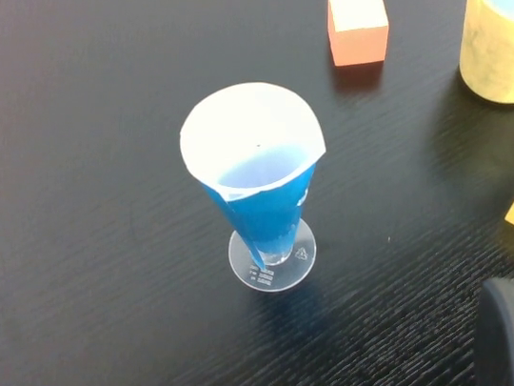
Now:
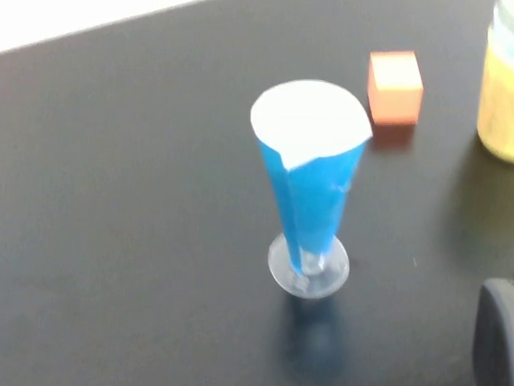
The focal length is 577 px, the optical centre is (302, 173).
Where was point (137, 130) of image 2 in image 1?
[64, 99]
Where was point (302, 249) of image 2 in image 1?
[261, 252]
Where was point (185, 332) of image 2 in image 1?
[143, 349]
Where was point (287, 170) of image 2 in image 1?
[231, 202]
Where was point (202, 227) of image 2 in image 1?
[150, 219]
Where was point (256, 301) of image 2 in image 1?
[218, 305]
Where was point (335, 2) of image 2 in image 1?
out of view
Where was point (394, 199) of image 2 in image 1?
[364, 163]
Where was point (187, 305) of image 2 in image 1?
[142, 317]
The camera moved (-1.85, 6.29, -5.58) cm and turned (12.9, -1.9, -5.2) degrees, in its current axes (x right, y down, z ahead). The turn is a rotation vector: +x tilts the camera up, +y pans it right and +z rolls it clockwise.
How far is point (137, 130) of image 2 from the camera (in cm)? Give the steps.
In image 1: (64, 99)
Lens distortion: small
Without the rotation = (64, 99) rotated by (-12.9, 1.9, 5.2) degrees = (89, 209)
Parallax in y = 209 - 130 = 79 px
Pixels from centre = 209 - 173 = 36 px
Depth = (focal length * move down - pixels from centre * move ahead) / parallax = (577 * 6.29 - 36 * (-5.58)) / 79 = (3629.33 - (-200.88)) / 79 = 3830.21 / 79 = 48.5 cm
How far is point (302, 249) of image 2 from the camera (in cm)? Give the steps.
In image 1: (261, 252)
Lens distortion: small
Without the rotation = (261, 252) rotated by (-12.9, 1.9, 5.2) degrees = (265, 387)
Parallax in y = 387 - 249 = 138 px
Pixels from centre = 387 - 173 = 214 px
Depth = (focal length * move down - pixels from centre * move ahead) / parallax = (577 * 6.29 - 214 * (-5.58)) / 138 = (3629.33 - (-1194.12)) / 138 = 4823.45 / 138 = 35.0 cm
